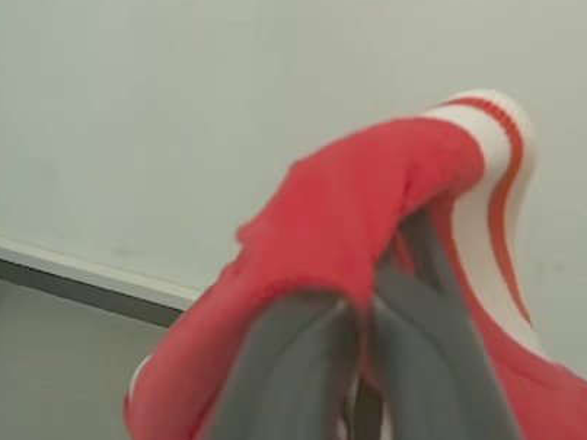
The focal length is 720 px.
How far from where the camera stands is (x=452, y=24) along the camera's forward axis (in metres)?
0.52

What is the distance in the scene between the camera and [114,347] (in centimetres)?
87.7

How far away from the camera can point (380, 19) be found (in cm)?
54.3

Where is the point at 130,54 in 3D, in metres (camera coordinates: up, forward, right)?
(0.160, 0.698, -0.155)

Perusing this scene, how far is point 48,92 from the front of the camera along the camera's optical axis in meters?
0.78

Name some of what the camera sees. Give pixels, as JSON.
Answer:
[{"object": "red fabric", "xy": [332, 206]}]

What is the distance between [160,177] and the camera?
0.77 meters

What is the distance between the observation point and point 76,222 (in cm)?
87.8

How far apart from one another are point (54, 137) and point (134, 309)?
0.23 meters

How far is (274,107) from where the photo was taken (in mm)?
642

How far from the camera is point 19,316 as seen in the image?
0.94 metres

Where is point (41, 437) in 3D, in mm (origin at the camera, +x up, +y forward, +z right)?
(-224, 787, -257)
